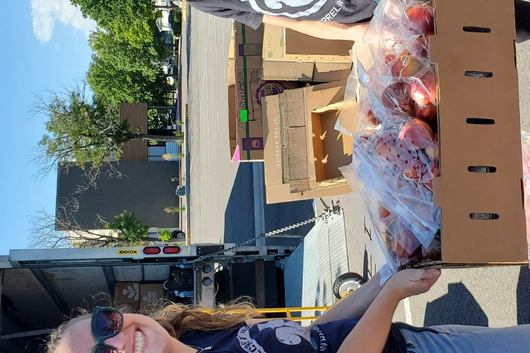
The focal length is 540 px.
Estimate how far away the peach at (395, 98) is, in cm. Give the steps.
Opposite edges: (396, 81), (396, 114)
Physical size ≈ 14.7 cm
Apparent size = 114 - 81 = 33 px
Distance from the camera = focal length * physical size / apparent size = 540 * 14.7 / 33 = 240.5 cm
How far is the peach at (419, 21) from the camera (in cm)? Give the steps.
Opposite edges: (424, 3), (424, 35)
Physical size ≈ 13.9 cm
Apparent size = 35 - 3 = 32 px
Distance from the camera = focal length * physical size / apparent size = 540 * 13.9 / 32 = 234.6 cm
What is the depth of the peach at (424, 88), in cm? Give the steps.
Opposite edges: (427, 70), (427, 105)
Physical size ≈ 14.8 cm
Apparent size = 105 - 70 = 35 px
Distance from the camera = focal length * physical size / apparent size = 540 * 14.8 / 35 = 228.3 cm
